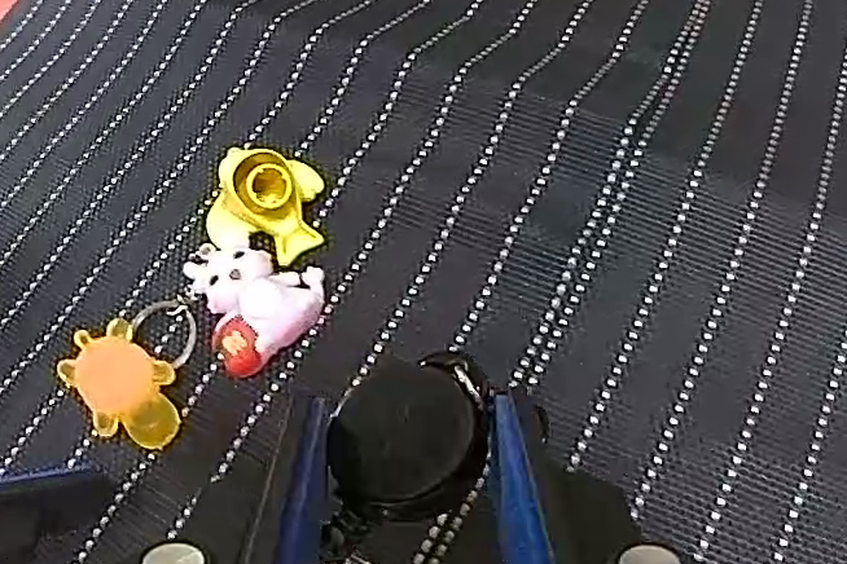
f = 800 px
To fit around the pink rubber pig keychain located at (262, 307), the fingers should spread 1.3 inches.
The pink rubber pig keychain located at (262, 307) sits 8.7 inches from the camera.
